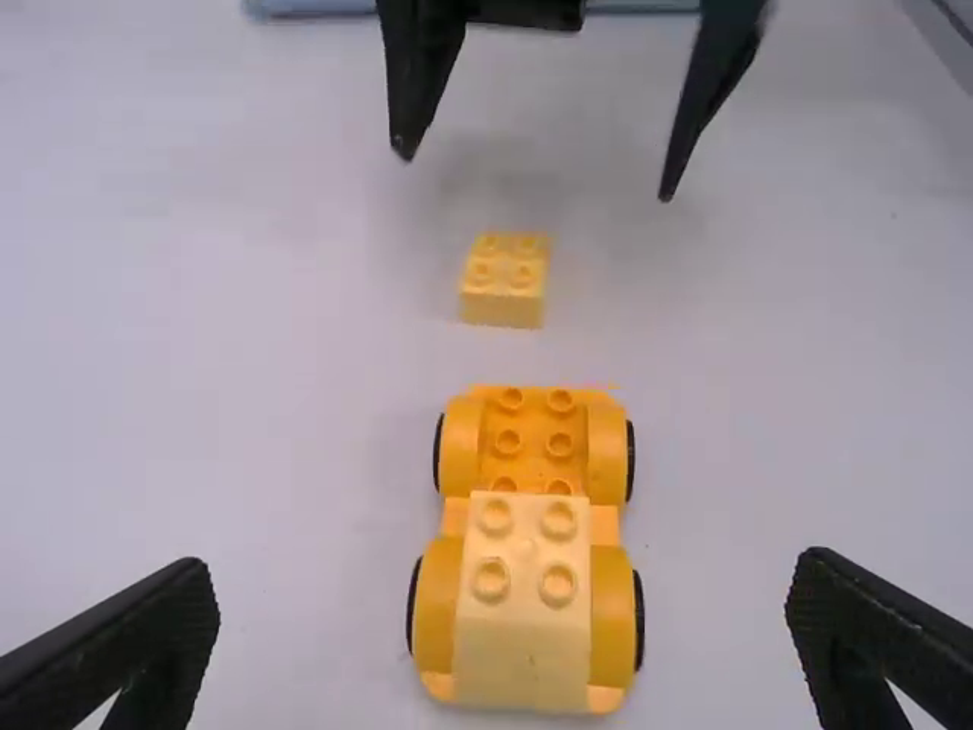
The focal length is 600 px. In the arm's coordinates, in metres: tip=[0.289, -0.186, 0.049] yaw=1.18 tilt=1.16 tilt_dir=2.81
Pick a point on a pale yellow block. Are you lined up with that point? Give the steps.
Pale yellow block: at (522, 639)
Going straight down, the gripper lands at: (532, 671)
Gap right in the picture ≈ -0.002 m
Gap up in the picture ≈ 0.007 m
Picture right, in the arm's axes = (cos(yaw), sin(yaw)) = (cos(1.18), sin(1.18)) = (0.381, 0.925)
Picture up, in the arm's axes = (-sin(yaw), cos(yaw)) = (-0.925, 0.381)
Move = gap right × picture right + gap up × picture up = -0.002 × (0.381, 0.925) + 0.007 × (-0.925, 0.381) = (-0.007, 0.001) m
Target = tip + move = (0.289, -0.186) + (-0.007, 0.001) = (0.282, -0.185) m
Distance to move = √((-0.007)² + 0.001²) = 0.007 m
Lined up (within 0.02 m)? 0.007 < 0.02, so yes
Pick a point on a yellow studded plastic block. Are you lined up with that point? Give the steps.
Yellow studded plastic block: at (505, 274)
Going straight down, the gripper lands at: (532, 671)
Gap right in the picture ≈ -0.006 m
Gap up in the picture ≈ 0.150 m
Picture right, in the arm's axes = (cos(yaw), sin(yaw)) = (cos(1.18), sin(1.18)) = (0.381, 0.925)
Picture up, in the arm's axes = (-sin(yaw), cos(yaw)) = (-0.925, 0.381)
Move = gap right × picture right + gap up × picture up = -0.006 × (0.381, 0.925) + 0.150 × (-0.925, 0.381) = (-0.141, 0.052) m
Target = tip + move = (0.289, -0.186) + (-0.141, 0.052) = (0.148, -0.134) m
Distance to move = √((-0.141)² + 0.052²) = 0.150 m
Lined up (within 0.02 m)? 0.150 ≥ 0.02, so no
